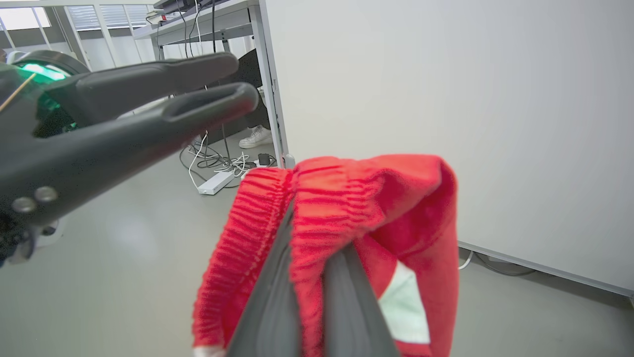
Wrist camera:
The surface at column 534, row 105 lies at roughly 44.6 cm from the camera.
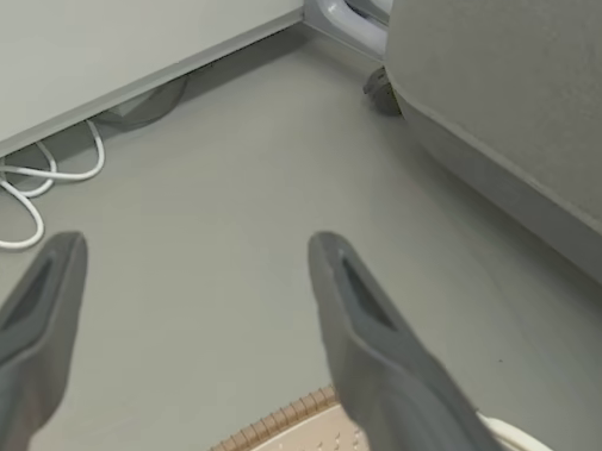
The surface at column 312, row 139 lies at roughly 72.8 cm from the camera.
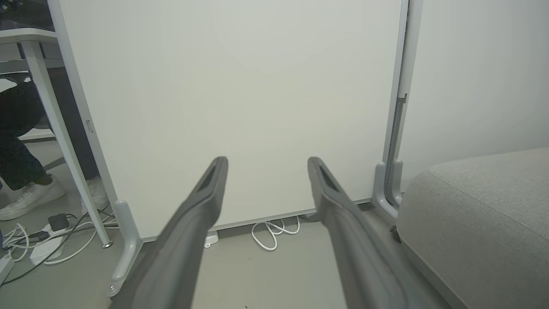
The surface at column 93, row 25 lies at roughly 50.8 cm from the camera.
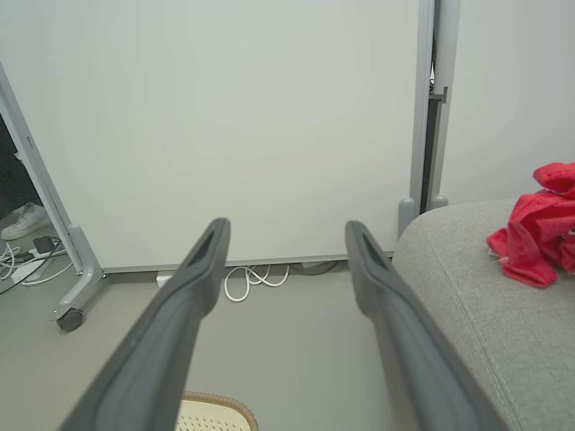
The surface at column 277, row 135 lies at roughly 69.8 cm from the camera.
